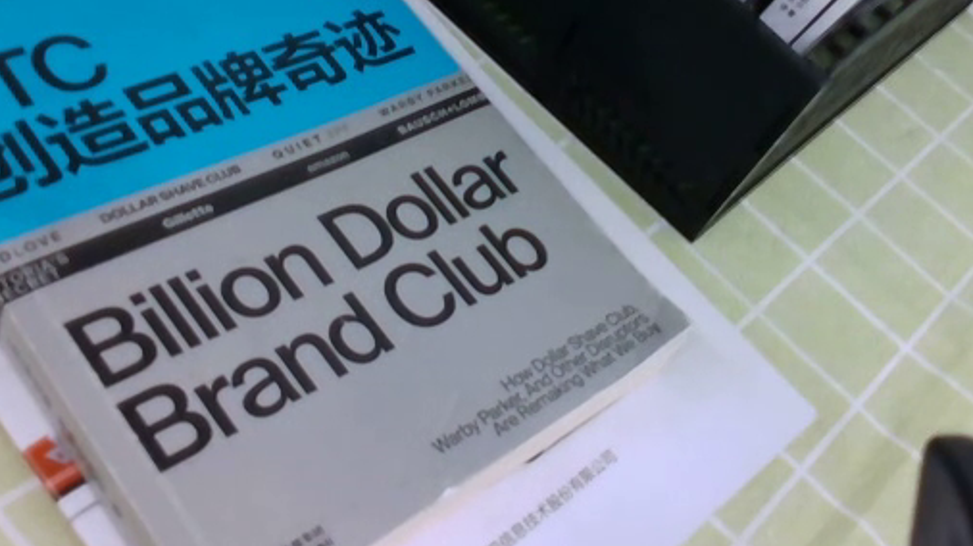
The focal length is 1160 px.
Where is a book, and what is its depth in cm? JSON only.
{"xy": [293, 289], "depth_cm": 33.3}
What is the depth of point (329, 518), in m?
0.299
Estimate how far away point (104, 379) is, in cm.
29.9
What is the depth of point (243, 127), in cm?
36.0
